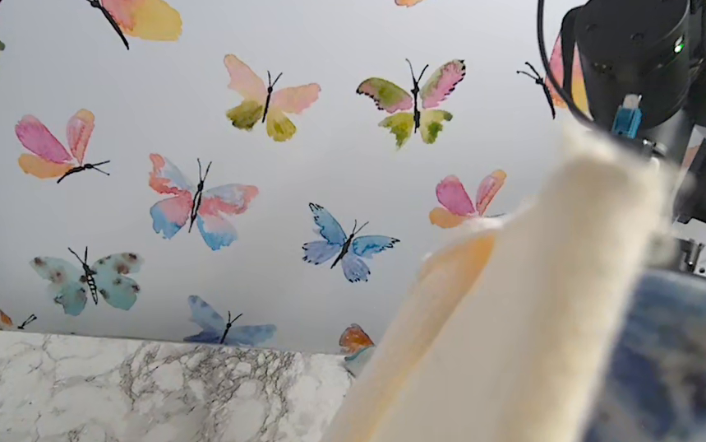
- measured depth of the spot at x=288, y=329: 851 mm.
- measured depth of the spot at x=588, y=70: 318 mm.
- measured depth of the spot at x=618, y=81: 308 mm.
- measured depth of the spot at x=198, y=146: 736 mm.
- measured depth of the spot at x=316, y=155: 756 mm.
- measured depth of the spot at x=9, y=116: 701 mm.
